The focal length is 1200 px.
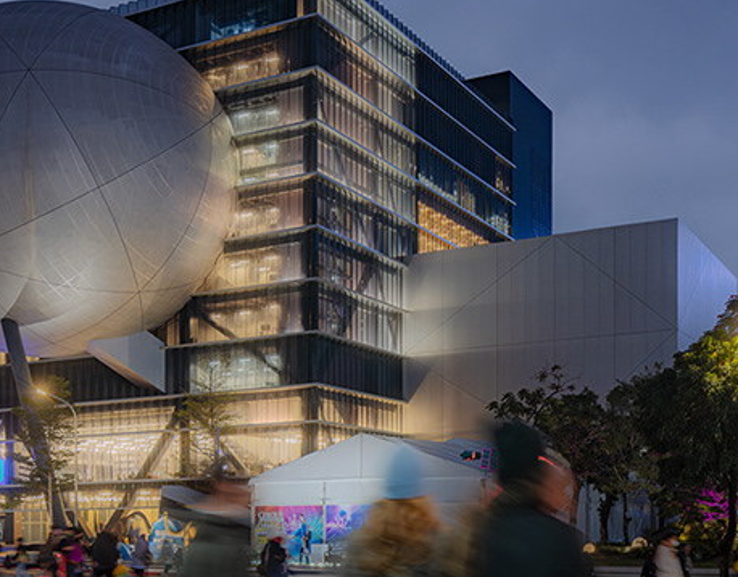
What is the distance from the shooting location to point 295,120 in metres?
72.5

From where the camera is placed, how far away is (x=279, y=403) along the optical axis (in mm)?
71293

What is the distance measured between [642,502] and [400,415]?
16.1 m

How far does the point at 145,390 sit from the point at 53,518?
537 inches

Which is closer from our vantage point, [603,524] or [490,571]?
[490,571]

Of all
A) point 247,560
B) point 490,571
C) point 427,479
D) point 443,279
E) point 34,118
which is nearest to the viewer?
point 490,571

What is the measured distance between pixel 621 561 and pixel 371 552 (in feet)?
169

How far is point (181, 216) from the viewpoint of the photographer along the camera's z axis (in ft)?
228

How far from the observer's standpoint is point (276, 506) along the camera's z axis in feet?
146

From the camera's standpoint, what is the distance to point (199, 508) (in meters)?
6.48

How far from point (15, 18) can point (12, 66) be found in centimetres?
409

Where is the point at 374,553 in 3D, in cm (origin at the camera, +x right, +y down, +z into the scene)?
(3, 126, 571)

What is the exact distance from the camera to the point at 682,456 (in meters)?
39.0

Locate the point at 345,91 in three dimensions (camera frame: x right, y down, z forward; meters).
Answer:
(-1.48, -12.41, 75.15)

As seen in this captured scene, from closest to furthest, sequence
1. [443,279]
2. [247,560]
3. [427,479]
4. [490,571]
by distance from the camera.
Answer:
[490,571]
[247,560]
[427,479]
[443,279]

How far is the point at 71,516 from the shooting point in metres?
71.0

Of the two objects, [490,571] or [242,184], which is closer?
[490,571]

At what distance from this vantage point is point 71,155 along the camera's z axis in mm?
65743

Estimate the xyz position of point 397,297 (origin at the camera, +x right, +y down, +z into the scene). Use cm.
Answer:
(185, 58, 7959)

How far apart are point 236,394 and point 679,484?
33.5 m

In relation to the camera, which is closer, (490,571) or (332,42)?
(490,571)

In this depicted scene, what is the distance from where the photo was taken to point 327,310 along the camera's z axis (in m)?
71.5

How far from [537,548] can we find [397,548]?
1.31 meters
